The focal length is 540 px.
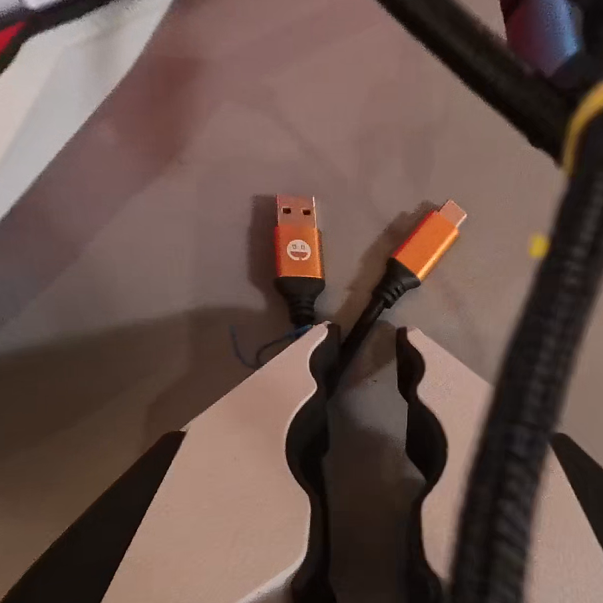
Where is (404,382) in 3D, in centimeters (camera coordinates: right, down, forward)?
(2.5, 2.0, 12.3)

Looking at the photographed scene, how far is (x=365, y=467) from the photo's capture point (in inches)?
5.50

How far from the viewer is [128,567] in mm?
71

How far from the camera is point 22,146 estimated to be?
0.11 m

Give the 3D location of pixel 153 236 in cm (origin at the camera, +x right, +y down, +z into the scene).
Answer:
(-4.4, -1.8, 18.1)

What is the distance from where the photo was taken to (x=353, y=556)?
0.13 meters

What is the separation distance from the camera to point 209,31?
0.21m

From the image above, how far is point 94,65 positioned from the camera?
0.349ft

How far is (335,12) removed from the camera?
0.21 metres

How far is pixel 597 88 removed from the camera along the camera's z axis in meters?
0.06

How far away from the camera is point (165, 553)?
72 mm
